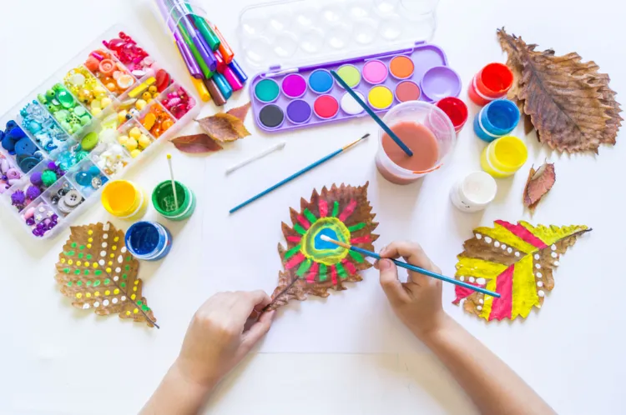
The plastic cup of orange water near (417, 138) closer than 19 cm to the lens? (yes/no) no
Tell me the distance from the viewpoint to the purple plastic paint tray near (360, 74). The camera sees the purple plastic paint tray near (360, 74) at a depth of 52.5 cm.
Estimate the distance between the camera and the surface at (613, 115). Measured from the camera, the surface at (613, 115) is 51.7 cm away.
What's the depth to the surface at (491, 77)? The distance from the camera to the surface at (491, 77) is 51.0 cm.
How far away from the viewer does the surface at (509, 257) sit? The z-distance from the camera to the surface at (509, 257) is 48.4 cm.
